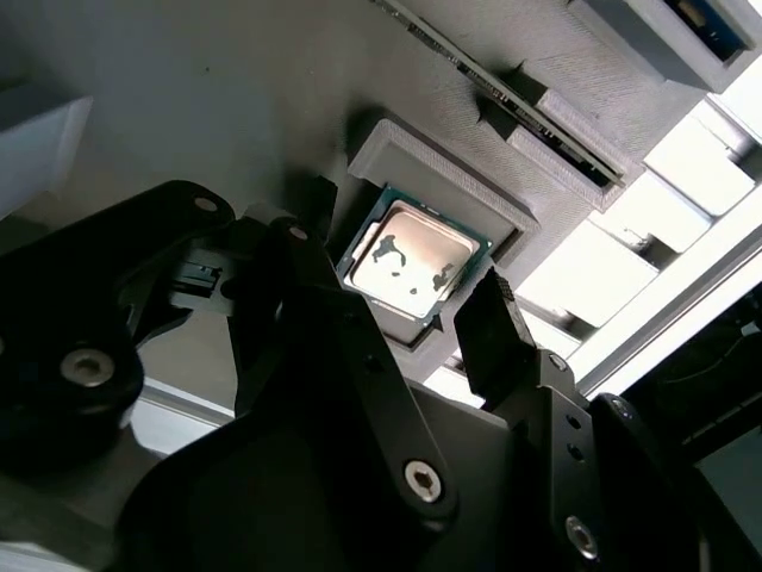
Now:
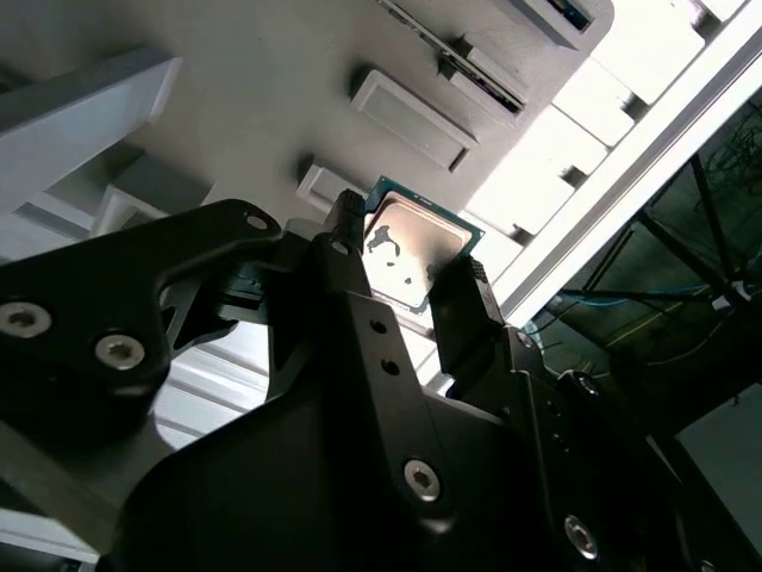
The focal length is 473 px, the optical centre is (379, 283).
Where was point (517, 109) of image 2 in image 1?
[608, 181]
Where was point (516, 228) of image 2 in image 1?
[569, 314]
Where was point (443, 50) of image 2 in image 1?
[496, 92]
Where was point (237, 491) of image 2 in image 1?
on the gripper
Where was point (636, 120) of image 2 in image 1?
[756, 182]
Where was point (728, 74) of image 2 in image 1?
out of view
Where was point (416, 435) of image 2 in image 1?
on the gripper
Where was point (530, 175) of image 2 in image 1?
[599, 253]
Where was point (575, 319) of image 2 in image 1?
hidden
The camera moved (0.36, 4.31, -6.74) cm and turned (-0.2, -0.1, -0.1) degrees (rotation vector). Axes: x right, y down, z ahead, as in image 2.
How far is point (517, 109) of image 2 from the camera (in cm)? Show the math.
In image 1: (608, 181)
Lens distortion: small
With the camera's turn undone = (608, 181) rotated by (0.2, 0.1, 0.1) degrees = (609, 180)
Parallax in x = 609 - 517 = 92 px
Pixels from centre = 609 - 379 = 230 px
Depth = (focal length * move right - pixels from centre * move ahead) / parallax = (473 * 0.36 - 230 * (-6.74)) / 92 = (170.28 - (-1550.2)) / 92 = 1720.48 / 92 = 18.7 cm
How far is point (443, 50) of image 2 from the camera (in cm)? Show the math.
In image 1: (496, 92)
Lens distortion: small
With the camera's turn undone = (496, 92) rotated by (0.2, 0.1, 0.1) degrees = (497, 90)
Parallax in x = 497 - 443 = 54 px
Pixels from centre = 497 - 379 = 118 px
Depth = (focal length * move right - pixels from centre * move ahead) / parallax = (473 * 0.36 - 118 * (-6.74)) / 54 = (170.28 - (-795.32)) / 54 = 965.6 / 54 = 17.9 cm
